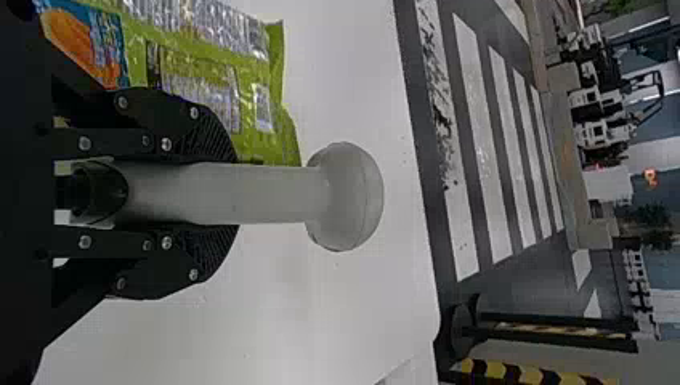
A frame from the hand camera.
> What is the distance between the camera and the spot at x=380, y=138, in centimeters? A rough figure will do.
51 cm
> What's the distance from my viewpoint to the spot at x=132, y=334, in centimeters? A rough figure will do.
24 cm
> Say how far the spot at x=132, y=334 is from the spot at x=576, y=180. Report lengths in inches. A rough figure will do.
295 in
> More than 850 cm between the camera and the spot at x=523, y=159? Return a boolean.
False
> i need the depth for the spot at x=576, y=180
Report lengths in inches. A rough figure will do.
249 in
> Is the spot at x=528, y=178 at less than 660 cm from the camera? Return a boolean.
True
